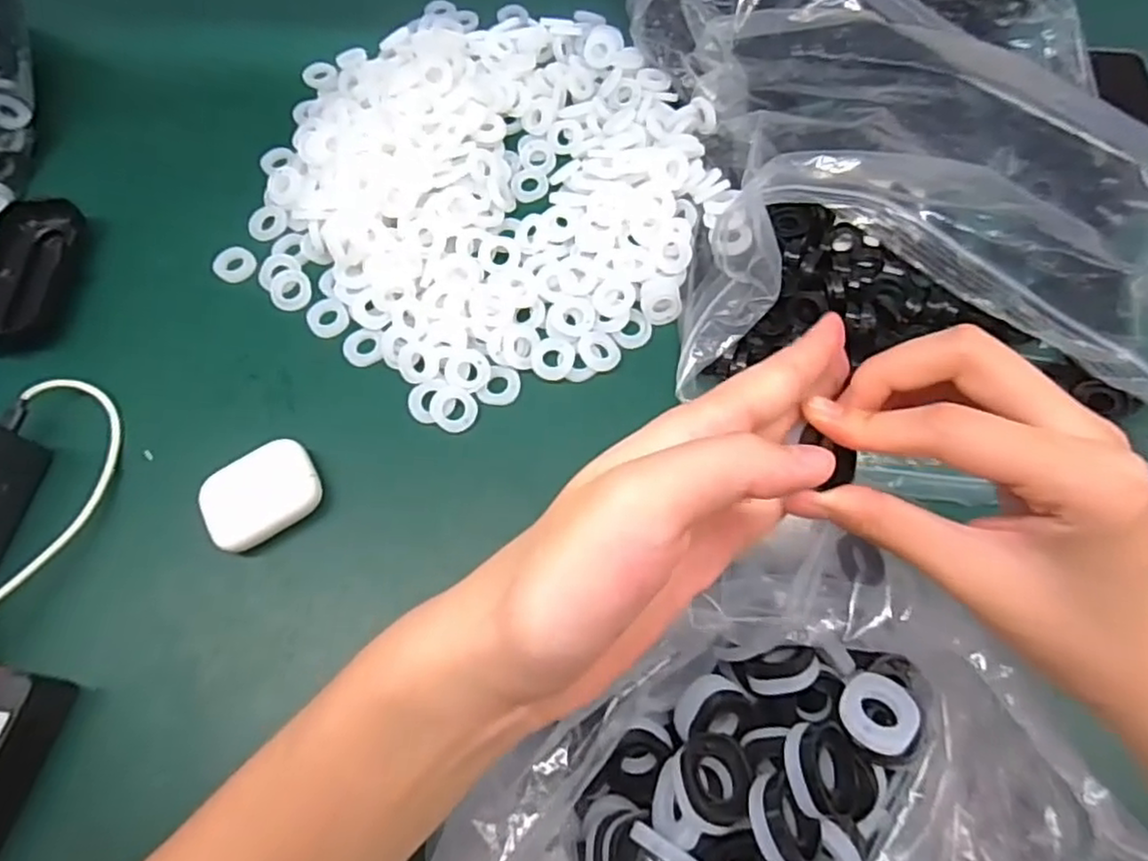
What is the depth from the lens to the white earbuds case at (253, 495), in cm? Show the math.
Opposite edges: (205, 527), (314, 464)
Physical size parallel to the image plane ~ 6.8 cm
Size in pixels = sqrt((314 - 205)**2 + (527 - 464)**2) = 126 px
Focal length ~ 690 px
Distance = focal length * physical size / size in pixels = 690 * 6.8 / 126 = 37.2 cm
